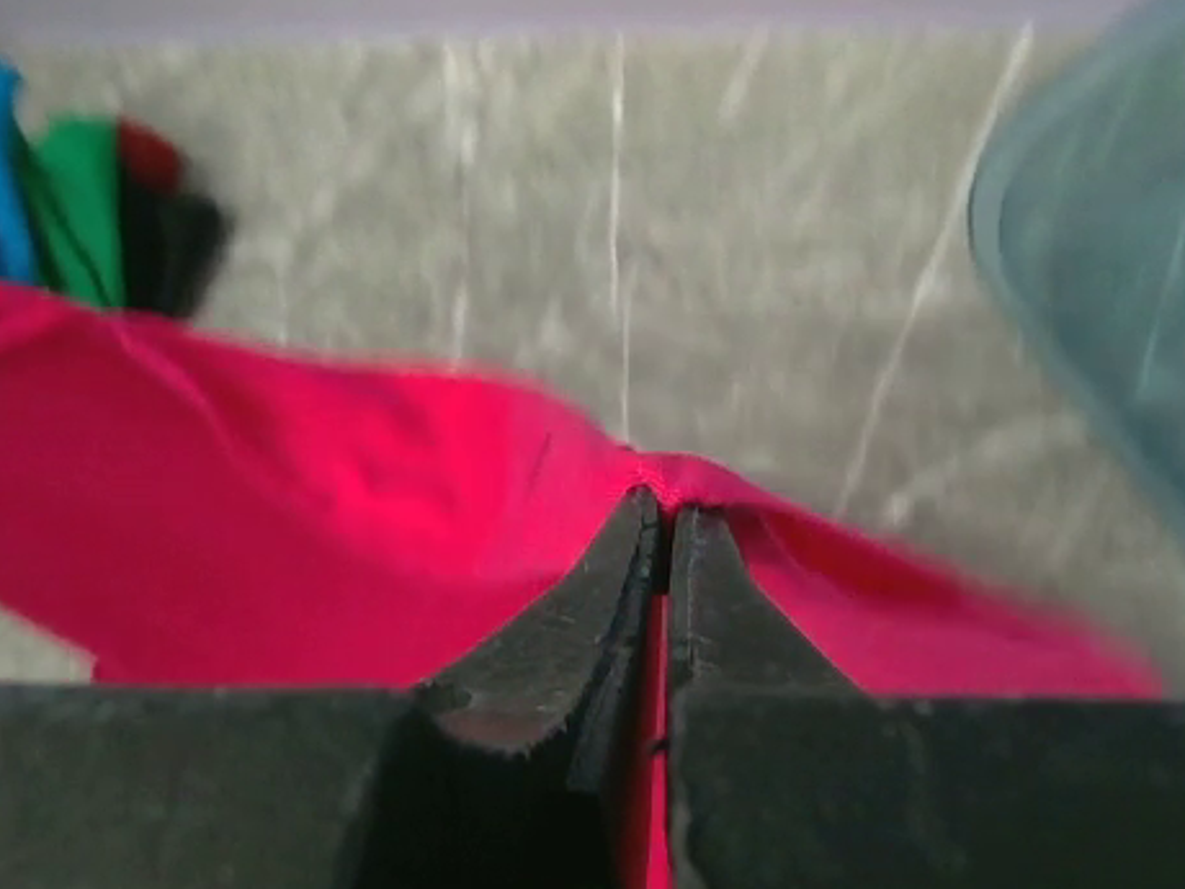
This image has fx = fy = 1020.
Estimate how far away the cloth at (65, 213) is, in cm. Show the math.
True size ≈ 5.1 cm
Opposite edges: (31, 215), (116, 211)
Size in the image = sqrt((116 - 31)^2 + (215 - 211)^2) = 85 px
Distance from the camera = focal length * true size / size in the image = 1020 * 5.1 / 85 = 61.2 cm
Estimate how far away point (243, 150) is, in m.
0.69
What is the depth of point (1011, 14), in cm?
55.3
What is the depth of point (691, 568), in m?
0.11
